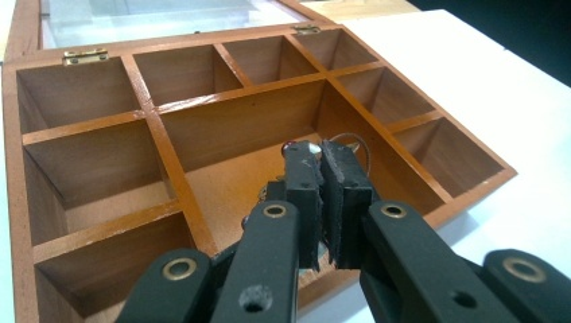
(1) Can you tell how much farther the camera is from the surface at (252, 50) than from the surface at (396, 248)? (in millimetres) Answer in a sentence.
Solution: Behind the surface at (396, 248), at a greater camera distance, sits the surface at (252, 50), by 182 millimeters.
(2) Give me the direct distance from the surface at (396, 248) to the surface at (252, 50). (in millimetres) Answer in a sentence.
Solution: Measured in 3D, the distance from the surface at (396, 248) to the surface at (252, 50) is 219 millimeters.
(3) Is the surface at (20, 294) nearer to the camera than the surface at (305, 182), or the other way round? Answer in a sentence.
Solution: In the depth comparison of the surface at (305, 182) and the surface at (20, 294), the closer one is the surface at (305, 182).
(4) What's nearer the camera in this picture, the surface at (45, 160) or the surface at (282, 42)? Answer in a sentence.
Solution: Looking at the surface at (45, 160) and the surface at (282, 42), the camera sits closer to the surface at (45, 160).
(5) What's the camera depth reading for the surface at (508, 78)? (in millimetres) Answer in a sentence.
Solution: Seen from the camera, the surface at (508, 78) lies at a depth of 379 millimeters.
